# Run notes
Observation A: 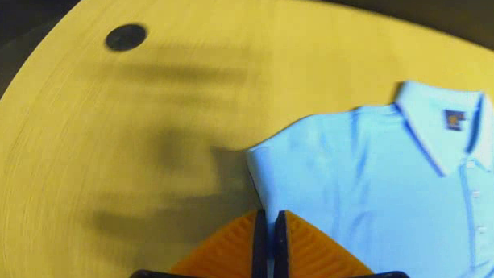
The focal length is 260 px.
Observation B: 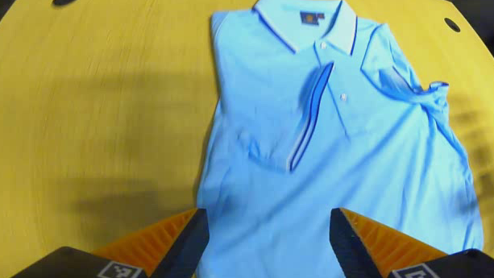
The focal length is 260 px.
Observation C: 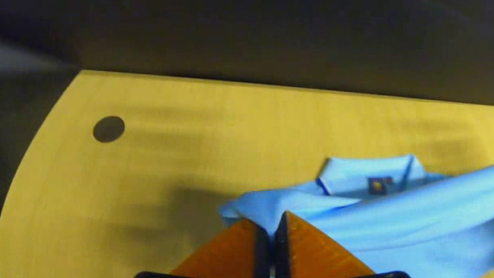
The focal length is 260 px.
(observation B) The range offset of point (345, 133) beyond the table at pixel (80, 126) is 4.0 cm.
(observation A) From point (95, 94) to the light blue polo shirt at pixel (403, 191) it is 30.2 cm.
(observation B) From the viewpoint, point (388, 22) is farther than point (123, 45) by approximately 11.2 cm.
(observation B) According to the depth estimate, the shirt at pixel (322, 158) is 25.7 cm from the camera.
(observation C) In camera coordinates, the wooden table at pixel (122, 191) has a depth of 30.9 cm.
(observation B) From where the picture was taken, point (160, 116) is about 25.4 cm away.
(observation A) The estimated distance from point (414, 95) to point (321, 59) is 11.8 cm.
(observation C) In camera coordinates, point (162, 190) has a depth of 31.9 cm.
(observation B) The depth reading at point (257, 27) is 32.2 cm.
